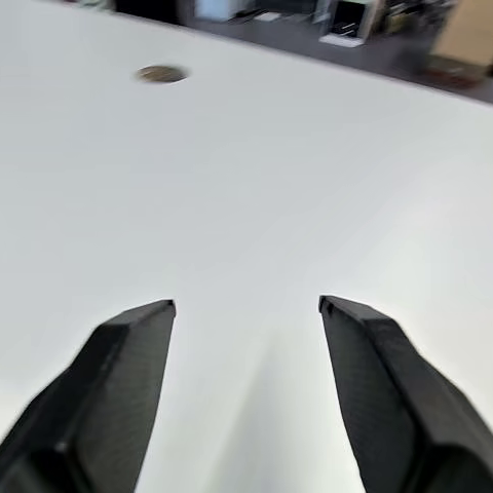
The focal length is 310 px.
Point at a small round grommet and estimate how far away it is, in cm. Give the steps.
Location: (159, 73)
Opposite edges: (136, 73), (186, 73)
Size in the image = 186 − 136 = 50 px
Actual size ≈ 5.4 cm
Depth = focal length × actual size ÷ size in the image = 310 × 5.4 ÷ 50 = 33.5 cm
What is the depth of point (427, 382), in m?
0.059
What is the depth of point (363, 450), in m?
0.072
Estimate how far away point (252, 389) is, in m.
0.135
